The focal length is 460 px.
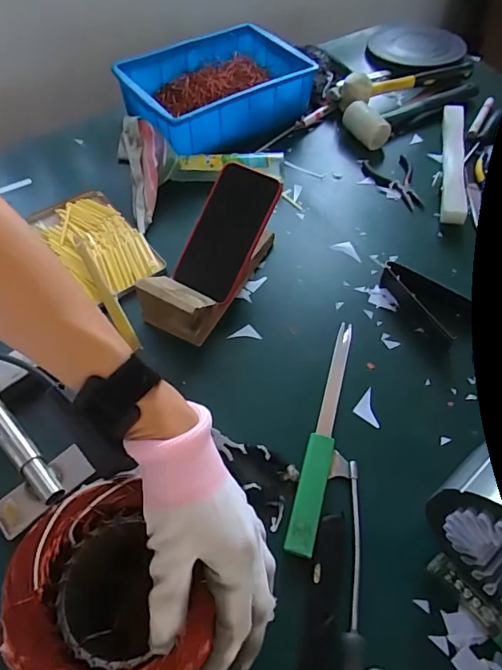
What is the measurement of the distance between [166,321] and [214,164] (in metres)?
0.287

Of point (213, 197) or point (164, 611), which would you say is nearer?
point (164, 611)

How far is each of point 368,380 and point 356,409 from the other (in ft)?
0.135

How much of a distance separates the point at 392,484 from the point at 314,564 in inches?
4.45

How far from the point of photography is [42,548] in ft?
0.964

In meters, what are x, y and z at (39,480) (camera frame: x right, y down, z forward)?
(-0.197, 0.136, 0.429)

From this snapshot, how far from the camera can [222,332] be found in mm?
565

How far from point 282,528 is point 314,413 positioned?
0.122 meters

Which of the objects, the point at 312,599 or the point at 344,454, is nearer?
the point at 312,599

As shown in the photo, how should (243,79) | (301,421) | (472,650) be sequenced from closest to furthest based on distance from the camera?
(472,650)
(301,421)
(243,79)

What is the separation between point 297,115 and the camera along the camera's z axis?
829 millimetres

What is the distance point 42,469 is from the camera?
0.433 meters

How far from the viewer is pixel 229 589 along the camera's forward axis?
0.266 m

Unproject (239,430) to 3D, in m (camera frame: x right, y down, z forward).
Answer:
(-0.012, 0.101, 0.487)

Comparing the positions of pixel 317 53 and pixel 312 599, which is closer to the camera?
pixel 312 599

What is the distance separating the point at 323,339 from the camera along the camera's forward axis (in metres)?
0.555

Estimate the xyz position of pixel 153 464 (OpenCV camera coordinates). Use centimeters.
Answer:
(-5.6, 7.5, 26.5)

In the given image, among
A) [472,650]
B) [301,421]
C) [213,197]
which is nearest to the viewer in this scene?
[472,650]

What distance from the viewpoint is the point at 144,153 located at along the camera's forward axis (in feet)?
2.242

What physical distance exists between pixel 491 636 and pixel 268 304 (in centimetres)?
40.0

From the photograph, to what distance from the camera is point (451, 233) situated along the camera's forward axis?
65.0 cm

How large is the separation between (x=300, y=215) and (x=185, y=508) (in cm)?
51.9

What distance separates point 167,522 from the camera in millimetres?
265
